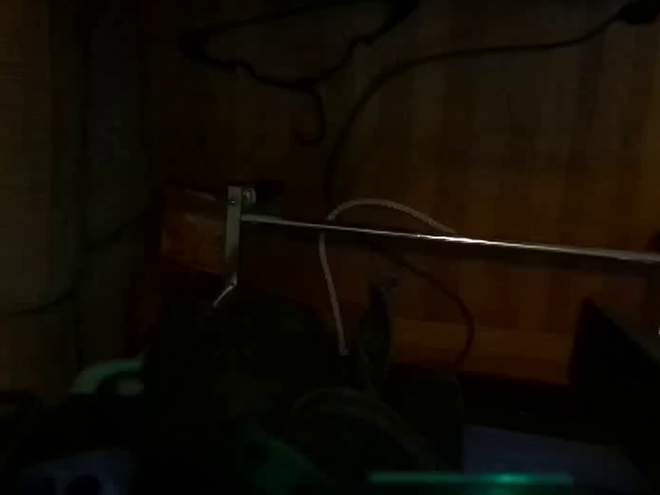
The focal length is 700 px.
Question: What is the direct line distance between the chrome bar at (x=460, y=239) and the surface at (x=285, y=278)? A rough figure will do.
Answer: Estimated: 0.3 meters.

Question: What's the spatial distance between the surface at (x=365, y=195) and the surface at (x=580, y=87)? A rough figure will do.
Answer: Around 0.4 meters.

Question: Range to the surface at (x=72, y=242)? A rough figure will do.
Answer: Approximately 1.0 meters.

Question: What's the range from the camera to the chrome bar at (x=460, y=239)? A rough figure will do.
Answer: Around 1.3 meters.

